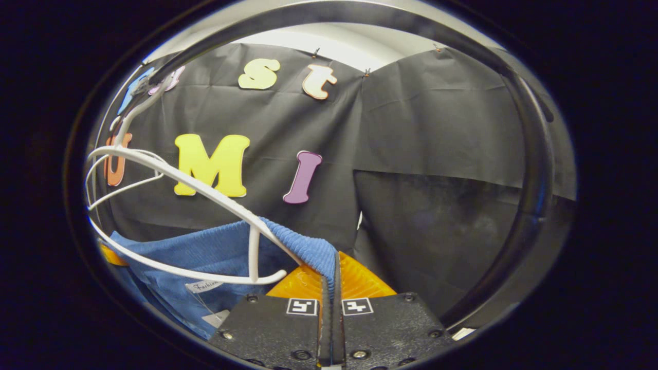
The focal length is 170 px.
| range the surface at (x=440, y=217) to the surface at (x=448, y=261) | 159mm |
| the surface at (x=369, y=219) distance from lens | 664mm |
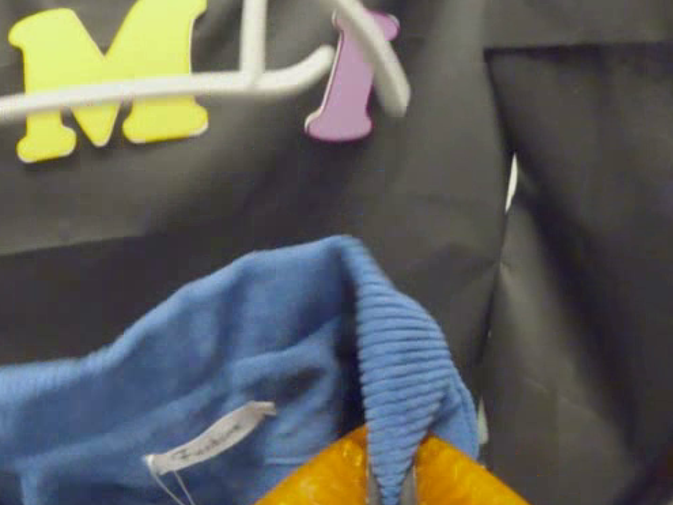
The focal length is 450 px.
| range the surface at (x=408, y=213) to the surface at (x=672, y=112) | 489mm |
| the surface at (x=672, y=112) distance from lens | 366mm |
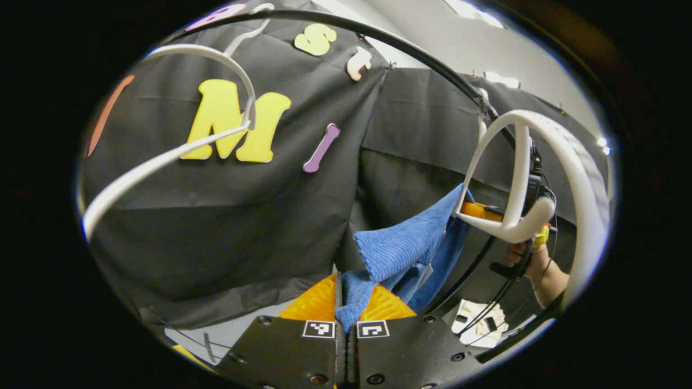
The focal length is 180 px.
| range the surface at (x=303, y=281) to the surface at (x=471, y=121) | 1426mm |
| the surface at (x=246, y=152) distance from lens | 483mm |
